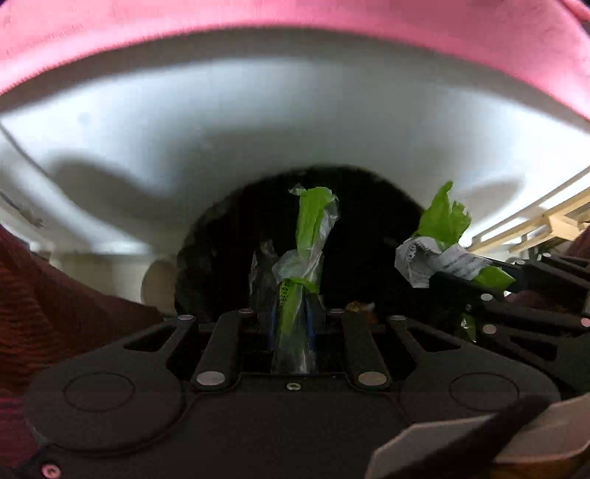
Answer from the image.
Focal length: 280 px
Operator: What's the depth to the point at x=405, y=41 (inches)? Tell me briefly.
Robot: From the lens, the point at x=405, y=41 is about 4.3 in away.
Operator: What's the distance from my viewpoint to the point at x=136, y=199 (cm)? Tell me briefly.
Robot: The estimated depth of the point at x=136, y=199 from the camera is 34.1 cm.
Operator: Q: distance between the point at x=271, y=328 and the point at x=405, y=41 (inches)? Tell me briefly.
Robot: From the point at x=271, y=328 to the point at x=405, y=41 it is 5.9 in.
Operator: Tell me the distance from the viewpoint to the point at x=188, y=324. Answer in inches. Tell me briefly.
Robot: From where the picture was taken, the point at x=188, y=324 is about 3.4 in away.
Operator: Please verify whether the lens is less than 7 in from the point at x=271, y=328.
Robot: yes
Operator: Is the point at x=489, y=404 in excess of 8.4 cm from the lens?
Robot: no
